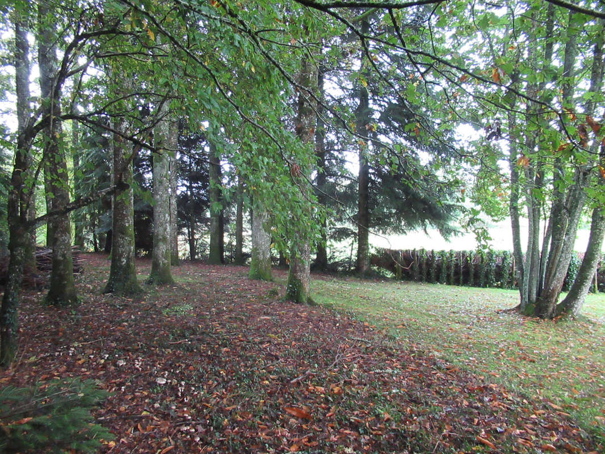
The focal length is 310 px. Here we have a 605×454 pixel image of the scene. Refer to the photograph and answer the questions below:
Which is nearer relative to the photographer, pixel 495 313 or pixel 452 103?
pixel 452 103

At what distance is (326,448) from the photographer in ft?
8.64

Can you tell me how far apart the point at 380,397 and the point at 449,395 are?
0.79 metres

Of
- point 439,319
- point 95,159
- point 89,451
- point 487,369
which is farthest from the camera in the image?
point 95,159

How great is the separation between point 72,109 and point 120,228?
2718mm

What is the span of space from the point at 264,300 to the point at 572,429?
196 inches

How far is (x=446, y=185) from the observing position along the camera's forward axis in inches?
126

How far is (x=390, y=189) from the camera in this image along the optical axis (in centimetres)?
1311

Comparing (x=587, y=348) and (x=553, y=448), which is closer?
(x=553, y=448)

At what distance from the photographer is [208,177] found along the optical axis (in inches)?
606

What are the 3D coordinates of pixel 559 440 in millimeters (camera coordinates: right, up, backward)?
(2342, -1944, -2848)

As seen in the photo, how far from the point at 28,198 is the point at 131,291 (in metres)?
3.65

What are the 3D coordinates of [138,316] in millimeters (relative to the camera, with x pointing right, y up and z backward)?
(-2569, -1407, -4883)

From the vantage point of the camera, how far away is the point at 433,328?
6109 mm

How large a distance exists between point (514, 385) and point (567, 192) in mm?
5298

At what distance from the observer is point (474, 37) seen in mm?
5047

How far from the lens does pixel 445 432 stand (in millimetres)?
2838

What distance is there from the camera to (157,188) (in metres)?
7.74

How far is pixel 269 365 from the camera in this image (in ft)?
12.5

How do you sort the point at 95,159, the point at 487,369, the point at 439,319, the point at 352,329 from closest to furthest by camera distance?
the point at 487,369 < the point at 352,329 < the point at 439,319 < the point at 95,159

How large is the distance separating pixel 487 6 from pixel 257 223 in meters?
7.73

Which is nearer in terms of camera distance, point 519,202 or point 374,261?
point 519,202

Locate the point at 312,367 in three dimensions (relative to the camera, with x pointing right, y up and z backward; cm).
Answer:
(12, -174, -387)
